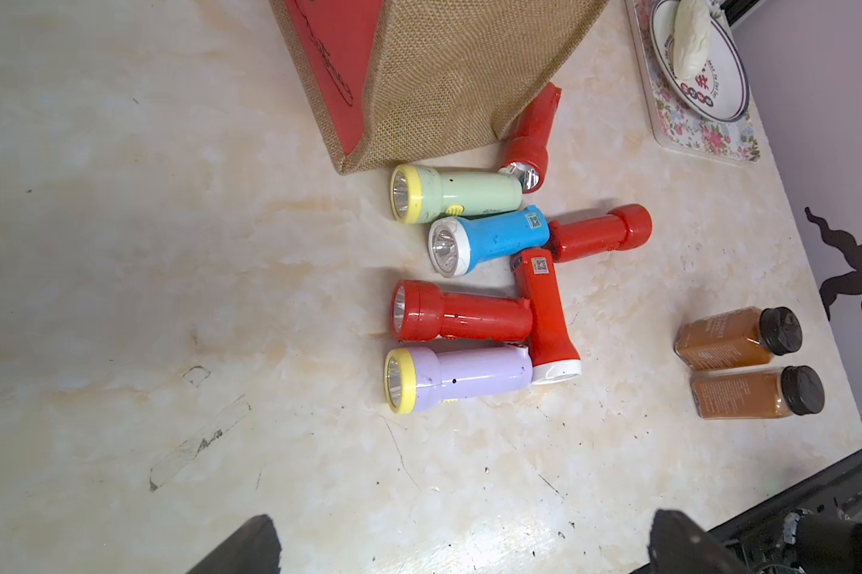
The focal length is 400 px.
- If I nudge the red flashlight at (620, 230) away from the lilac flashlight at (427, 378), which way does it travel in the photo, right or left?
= right
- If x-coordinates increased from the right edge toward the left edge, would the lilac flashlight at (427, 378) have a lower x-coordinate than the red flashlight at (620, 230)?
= no
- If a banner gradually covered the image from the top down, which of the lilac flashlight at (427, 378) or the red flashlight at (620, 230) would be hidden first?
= the red flashlight
